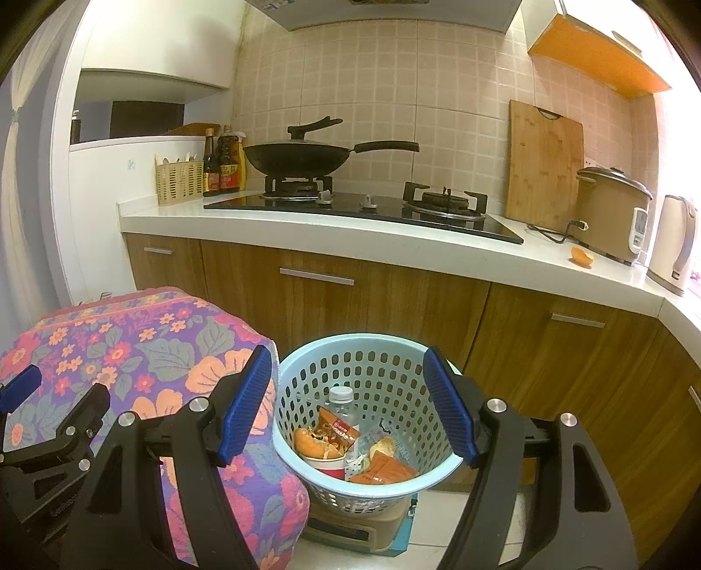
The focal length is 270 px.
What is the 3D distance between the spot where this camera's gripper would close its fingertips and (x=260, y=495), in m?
0.142

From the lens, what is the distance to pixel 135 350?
0.861 feet

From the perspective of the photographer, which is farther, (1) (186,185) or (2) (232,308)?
(1) (186,185)

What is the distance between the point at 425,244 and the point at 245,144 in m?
1.016

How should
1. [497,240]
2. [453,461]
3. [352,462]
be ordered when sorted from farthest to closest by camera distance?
[497,240]
[352,462]
[453,461]

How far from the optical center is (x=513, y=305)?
1.315ft

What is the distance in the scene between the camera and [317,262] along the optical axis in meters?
0.476

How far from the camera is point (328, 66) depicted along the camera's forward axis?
799 mm

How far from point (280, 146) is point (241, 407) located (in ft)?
2.120

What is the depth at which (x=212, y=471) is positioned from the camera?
1.88 inches

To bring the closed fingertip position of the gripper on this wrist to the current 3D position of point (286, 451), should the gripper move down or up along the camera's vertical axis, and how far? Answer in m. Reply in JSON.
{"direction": "down", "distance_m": 0.135}

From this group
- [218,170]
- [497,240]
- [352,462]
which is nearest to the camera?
[352,462]

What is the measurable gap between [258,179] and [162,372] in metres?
0.997

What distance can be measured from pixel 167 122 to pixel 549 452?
1.574m

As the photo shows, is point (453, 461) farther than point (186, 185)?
No

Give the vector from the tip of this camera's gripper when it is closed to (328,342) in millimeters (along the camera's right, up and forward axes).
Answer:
(-34, -52, 285)

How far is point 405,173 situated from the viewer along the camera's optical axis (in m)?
0.902

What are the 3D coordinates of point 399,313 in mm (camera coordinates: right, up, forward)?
(88, -50, 471)

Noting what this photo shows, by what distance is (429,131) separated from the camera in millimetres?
814

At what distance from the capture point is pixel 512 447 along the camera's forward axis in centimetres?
5.3

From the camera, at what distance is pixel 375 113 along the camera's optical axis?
841 mm

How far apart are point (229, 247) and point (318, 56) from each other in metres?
0.883

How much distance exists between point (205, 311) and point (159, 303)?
0.341 feet

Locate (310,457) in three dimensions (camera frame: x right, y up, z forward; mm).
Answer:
(-58, -257, 341)

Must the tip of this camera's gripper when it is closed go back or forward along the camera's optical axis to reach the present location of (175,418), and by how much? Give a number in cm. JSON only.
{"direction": "back", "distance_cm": 6.8}

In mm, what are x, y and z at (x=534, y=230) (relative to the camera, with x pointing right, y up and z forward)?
(511, 152, 611)

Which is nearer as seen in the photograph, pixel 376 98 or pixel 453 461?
pixel 453 461
